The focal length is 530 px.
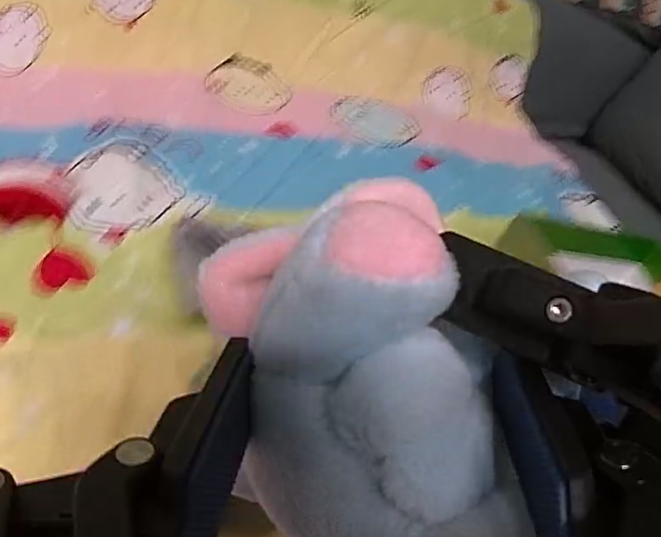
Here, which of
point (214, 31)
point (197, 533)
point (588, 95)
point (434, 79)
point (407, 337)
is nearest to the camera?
point (197, 533)

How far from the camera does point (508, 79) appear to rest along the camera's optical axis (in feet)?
2.448

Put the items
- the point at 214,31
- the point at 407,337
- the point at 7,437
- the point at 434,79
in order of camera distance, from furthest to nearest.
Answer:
the point at 434,79, the point at 214,31, the point at 7,437, the point at 407,337

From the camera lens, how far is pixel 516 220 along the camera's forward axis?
362 millimetres

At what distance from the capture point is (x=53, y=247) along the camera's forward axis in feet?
1.071

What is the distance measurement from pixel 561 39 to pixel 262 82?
1.864 ft

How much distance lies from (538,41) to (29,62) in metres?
0.764

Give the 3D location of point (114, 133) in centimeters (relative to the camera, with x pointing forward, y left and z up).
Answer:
(42.8, 19.3, 11.4)

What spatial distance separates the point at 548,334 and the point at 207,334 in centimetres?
25.0

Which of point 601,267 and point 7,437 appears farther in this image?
point 601,267

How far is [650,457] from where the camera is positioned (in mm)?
73

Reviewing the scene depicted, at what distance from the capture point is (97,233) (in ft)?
1.145

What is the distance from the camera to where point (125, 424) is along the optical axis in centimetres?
25.5

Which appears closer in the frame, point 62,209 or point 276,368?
point 276,368

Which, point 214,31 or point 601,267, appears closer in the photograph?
point 601,267

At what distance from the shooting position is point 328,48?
62.5 cm

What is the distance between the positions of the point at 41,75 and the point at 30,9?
0.079 meters

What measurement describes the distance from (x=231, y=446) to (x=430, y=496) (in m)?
0.040

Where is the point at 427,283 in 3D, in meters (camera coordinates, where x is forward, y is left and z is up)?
(0.100, -0.018, -0.003)

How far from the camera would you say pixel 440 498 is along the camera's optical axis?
0.095 meters

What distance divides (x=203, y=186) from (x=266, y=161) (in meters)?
0.077

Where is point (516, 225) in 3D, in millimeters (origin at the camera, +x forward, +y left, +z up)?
(362, -133, 30)

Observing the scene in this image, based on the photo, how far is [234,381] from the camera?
0.107m
